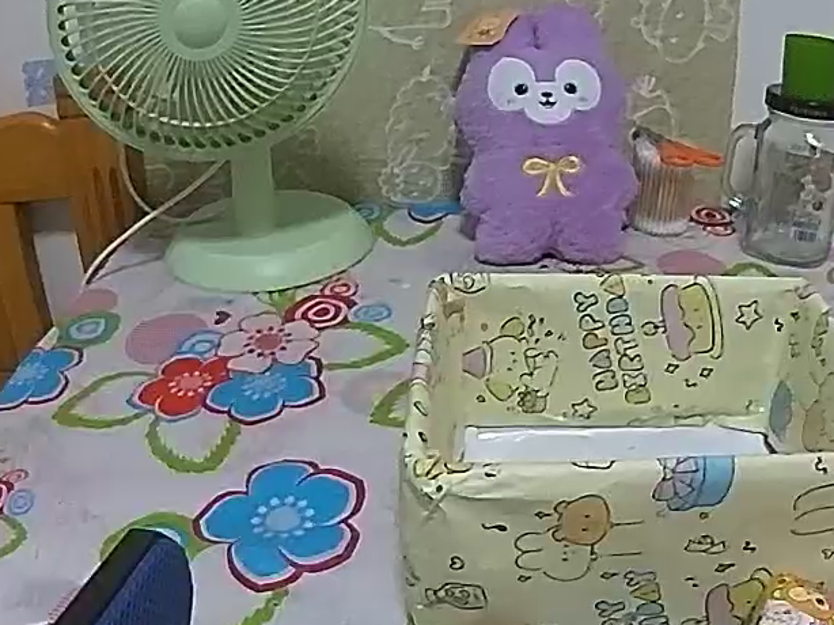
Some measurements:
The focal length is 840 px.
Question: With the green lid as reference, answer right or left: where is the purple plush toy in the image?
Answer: left

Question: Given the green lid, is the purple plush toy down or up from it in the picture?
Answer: down

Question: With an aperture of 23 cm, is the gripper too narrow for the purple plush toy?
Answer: No.

